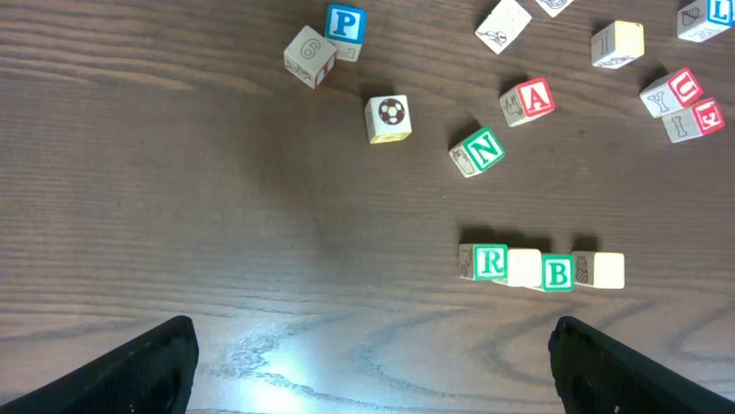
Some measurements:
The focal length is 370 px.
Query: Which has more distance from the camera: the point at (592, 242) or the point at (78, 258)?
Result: the point at (592, 242)
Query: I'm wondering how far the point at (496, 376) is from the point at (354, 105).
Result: roughly 0.268 m
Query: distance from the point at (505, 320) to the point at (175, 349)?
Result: roughly 0.303 m
